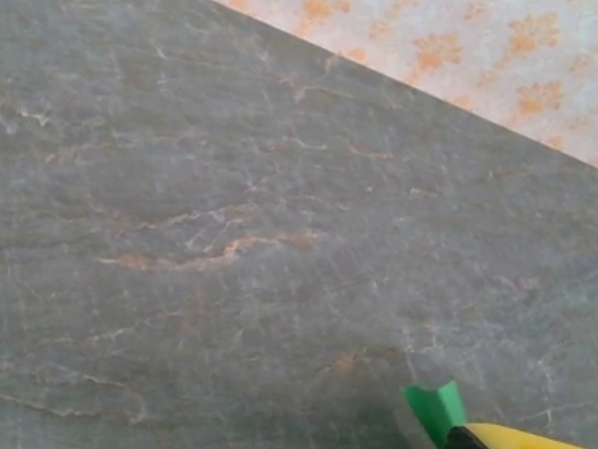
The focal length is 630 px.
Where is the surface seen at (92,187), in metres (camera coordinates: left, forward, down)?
(0.143, 0.424, -0.026)

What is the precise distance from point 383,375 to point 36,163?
0.289m

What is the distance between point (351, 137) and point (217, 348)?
0.272m

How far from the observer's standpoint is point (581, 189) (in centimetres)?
77.4

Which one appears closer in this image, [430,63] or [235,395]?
[235,395]

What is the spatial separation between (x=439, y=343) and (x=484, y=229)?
16.0 centimetres

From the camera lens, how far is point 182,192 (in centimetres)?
46.4

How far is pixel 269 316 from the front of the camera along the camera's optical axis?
0.447 m

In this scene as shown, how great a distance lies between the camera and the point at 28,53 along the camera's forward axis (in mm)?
455

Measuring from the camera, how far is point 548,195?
0.729m

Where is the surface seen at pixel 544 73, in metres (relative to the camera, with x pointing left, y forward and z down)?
(-0.265, 0.730, -0.166)

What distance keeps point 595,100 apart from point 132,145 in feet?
1.825

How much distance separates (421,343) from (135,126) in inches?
10.97

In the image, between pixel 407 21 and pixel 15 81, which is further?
pixel 407 21

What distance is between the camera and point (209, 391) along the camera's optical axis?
0.392 metres

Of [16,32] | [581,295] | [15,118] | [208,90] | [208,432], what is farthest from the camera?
[581,295]

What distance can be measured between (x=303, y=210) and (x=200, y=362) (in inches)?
6.67

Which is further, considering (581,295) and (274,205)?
(581,295)

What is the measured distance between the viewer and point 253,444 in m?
0.389

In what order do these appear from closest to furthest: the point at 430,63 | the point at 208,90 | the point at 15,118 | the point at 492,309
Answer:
the point at 15,118, the point at 208,90, the point at 492,309, the point at 430,63

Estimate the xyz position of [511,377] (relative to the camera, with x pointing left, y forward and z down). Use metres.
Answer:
(-0.172, 0.544, 0.125)

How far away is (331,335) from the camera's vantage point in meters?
0.468

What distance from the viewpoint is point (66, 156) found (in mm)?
425
